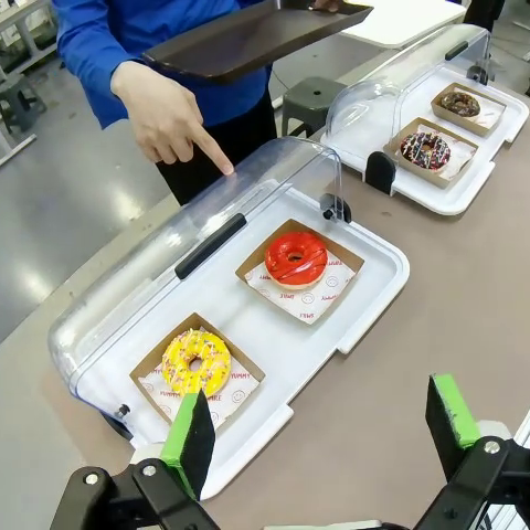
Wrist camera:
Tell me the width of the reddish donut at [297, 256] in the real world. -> 9 centimeters
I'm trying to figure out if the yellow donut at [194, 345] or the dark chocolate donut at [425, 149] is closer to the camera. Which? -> the yellow donut
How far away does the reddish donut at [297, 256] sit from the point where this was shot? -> 59 centimeters
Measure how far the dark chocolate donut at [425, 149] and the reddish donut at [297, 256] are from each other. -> 32 centimeters
